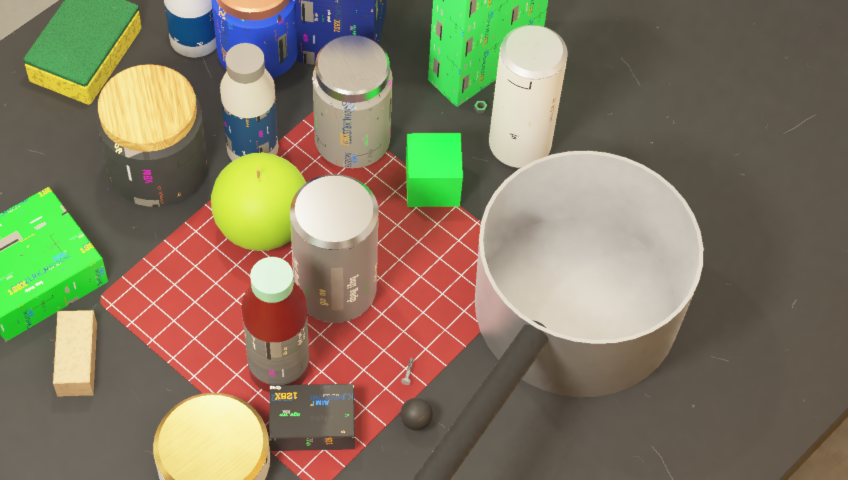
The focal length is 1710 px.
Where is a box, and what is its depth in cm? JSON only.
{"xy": [311, 417], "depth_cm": 129.0}
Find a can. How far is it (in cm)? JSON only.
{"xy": [527, 94], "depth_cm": 134.9}
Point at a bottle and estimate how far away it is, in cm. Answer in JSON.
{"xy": [248, 103], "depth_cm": 135.6}
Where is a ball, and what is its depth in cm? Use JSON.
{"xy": [416, 414], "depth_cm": 129.7}
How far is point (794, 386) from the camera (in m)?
1.348
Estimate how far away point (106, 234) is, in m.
1.396
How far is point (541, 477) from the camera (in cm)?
130.0
